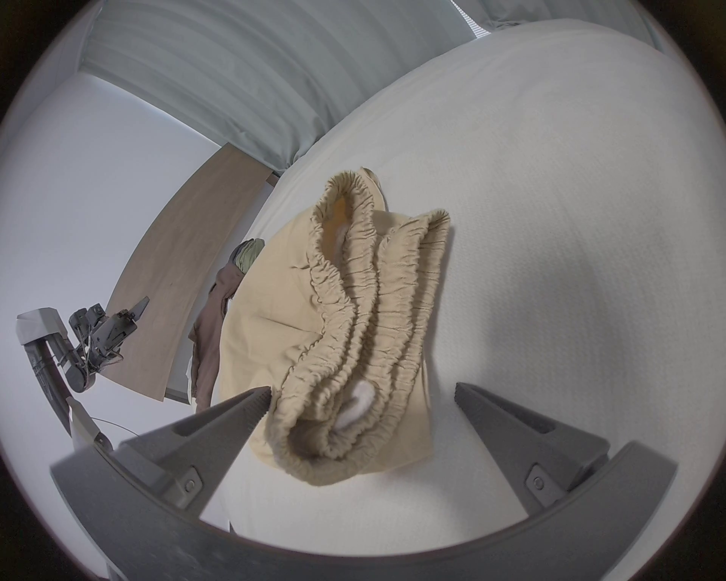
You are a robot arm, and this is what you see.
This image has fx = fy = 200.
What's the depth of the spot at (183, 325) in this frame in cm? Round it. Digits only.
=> 69
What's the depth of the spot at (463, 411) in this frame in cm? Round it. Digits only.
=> 7
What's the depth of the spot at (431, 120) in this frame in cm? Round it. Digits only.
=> 19
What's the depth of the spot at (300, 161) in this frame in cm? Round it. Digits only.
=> 93
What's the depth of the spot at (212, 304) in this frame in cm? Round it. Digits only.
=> 42
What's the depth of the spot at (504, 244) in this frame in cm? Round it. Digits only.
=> 8
